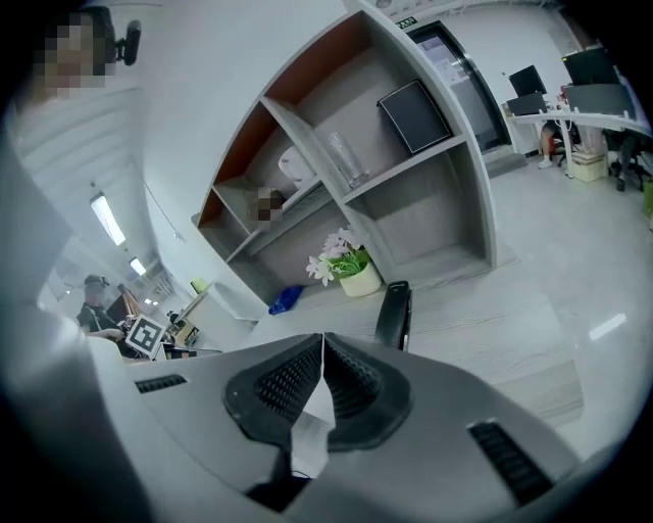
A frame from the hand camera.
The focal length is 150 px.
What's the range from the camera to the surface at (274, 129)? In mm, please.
349mm
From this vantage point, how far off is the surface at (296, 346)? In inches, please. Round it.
3in
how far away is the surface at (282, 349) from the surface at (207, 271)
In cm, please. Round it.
180cm
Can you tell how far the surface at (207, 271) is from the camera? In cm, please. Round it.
139cm
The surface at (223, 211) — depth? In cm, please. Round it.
64cm
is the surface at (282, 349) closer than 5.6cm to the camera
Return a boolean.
false
